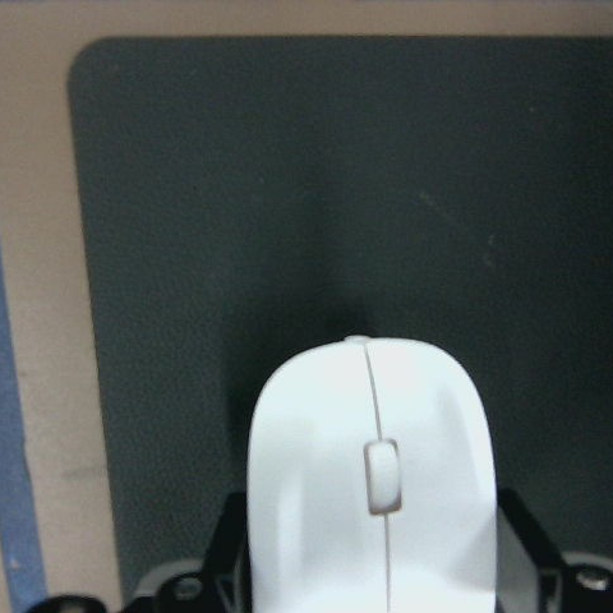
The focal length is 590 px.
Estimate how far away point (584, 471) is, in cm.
17.1
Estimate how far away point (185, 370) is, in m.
0.15
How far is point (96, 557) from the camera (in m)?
0.16
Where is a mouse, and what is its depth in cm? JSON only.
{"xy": [373, 498], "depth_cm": 13.0}
